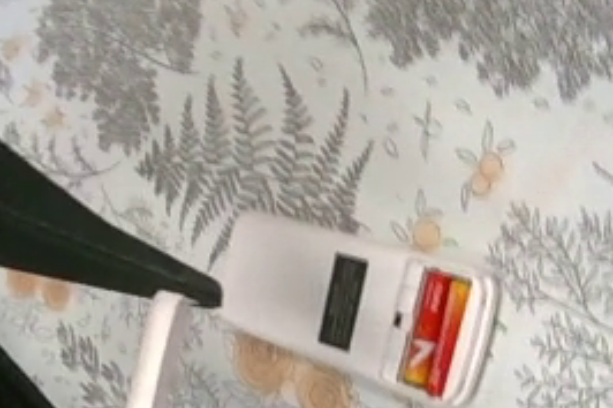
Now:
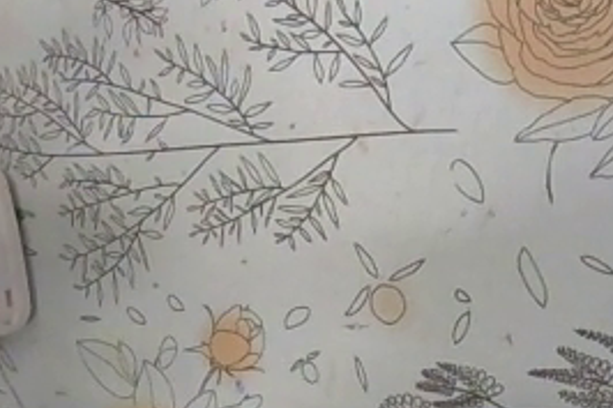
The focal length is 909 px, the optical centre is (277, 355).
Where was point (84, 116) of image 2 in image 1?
[594, 286]
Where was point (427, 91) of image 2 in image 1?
out of view
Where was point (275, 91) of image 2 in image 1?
out of view
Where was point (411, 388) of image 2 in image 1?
out of view
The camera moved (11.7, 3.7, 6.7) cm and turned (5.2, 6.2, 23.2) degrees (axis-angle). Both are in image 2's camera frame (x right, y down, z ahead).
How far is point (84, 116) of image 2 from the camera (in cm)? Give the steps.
Same point in image 1: (594, 286)
Lens distortion: small
With the camera's turn undone = (594, 286) rotated by (-5.2, -6.2, -23.2) degrees = (454, 272)
Parallax in x = 454 - 84 = 370 px
Pixels from centre = 454 - 277 = 177 px
Depth = (focal length * move right - pixels from centre * move ahead) / parallax = (909 * 11.7 - 177 * 6.7) / 370 = (10635.3 - 1185.9) / 370 = 9449.4 / 370 = 25.5 cm
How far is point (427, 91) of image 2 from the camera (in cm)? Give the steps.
Same point in image 1: out of view, so can't triangulate
Depth by eye ~ 19.4 cm
